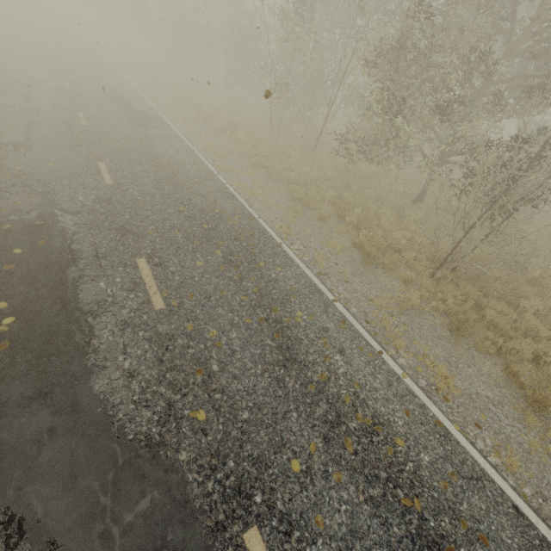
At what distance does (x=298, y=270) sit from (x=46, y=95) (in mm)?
14053

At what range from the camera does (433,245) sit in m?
10.6

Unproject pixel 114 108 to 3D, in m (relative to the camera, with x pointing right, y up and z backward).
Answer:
(-7.49, 7.73, -12.79)

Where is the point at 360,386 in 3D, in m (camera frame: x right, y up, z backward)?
(1.48, -1.94, -4.79)

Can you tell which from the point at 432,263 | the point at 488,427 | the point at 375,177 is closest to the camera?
the point at 488,427

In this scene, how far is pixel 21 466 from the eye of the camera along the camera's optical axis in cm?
309

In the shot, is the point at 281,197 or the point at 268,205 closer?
the point at 268,205

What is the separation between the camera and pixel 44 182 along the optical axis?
7223 mm

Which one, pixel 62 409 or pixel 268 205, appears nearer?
pixel 62 409

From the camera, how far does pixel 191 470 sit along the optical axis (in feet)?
11.1

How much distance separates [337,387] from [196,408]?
2307 mm

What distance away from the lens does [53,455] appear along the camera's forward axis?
3.21 meters

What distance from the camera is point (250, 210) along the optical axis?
345 inches

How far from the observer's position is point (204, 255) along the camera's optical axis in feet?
21.2

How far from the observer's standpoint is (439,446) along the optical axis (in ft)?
14.4

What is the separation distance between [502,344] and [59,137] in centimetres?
1450

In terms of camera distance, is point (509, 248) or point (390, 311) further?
point (509, 248)

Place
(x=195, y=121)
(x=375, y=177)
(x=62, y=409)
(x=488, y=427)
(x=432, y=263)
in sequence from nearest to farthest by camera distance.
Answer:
(x=62, y=409) → (x=488, y=427) → (x=432, y=263) → (x=375, y=177) → (x=195, y=121)

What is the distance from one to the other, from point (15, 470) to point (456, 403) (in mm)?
6755

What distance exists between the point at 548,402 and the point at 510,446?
1.32 meters

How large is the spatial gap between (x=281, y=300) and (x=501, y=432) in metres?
4.72

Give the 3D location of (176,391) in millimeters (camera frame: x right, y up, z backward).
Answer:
(-1441, -1693, -4027)
